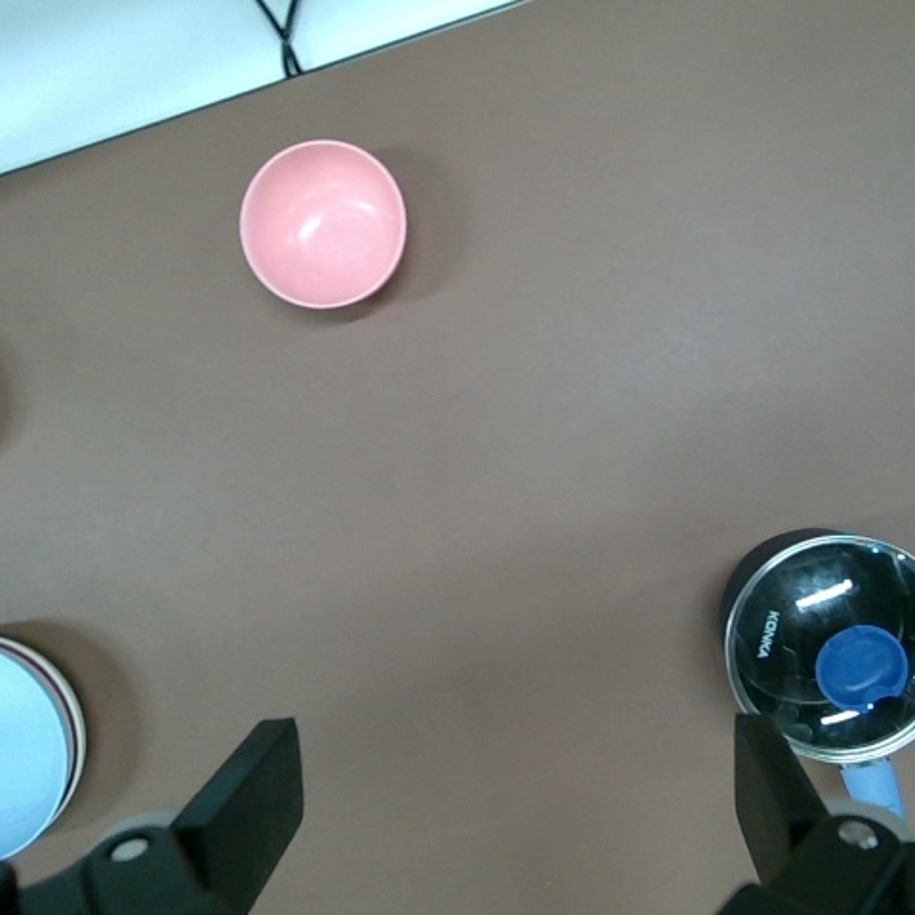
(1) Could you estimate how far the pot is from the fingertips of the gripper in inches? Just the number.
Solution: 15.8
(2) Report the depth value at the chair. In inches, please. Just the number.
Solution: not in view
